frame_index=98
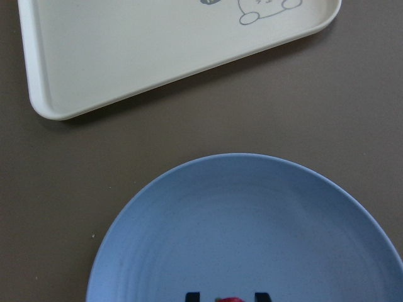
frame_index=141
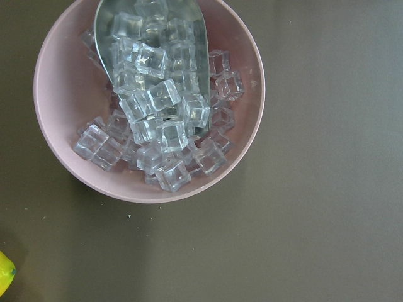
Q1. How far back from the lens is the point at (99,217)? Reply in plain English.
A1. 13.6 inches, roughly.

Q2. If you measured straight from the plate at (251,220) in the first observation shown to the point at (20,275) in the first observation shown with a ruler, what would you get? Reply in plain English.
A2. ~8.4 inches

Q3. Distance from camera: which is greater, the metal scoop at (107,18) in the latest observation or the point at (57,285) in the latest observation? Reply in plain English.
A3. The point at (57,285) in the latest observation is the more distant one.

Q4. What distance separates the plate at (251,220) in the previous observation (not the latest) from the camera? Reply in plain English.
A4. Roughly 9.0 inches.

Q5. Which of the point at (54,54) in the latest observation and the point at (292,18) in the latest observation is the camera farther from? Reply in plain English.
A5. It would be the point at (292,18) in the latest observation.

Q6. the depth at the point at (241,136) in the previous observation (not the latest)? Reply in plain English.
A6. Around 10.0 inches.

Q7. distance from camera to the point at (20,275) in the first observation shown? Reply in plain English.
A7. That's 10.2 inches.

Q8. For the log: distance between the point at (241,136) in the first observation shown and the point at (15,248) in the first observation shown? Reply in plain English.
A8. 9.1 inches

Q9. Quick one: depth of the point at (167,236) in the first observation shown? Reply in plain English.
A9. The camera is 9.1 inches from the point at (167,236) in the first observation shown.

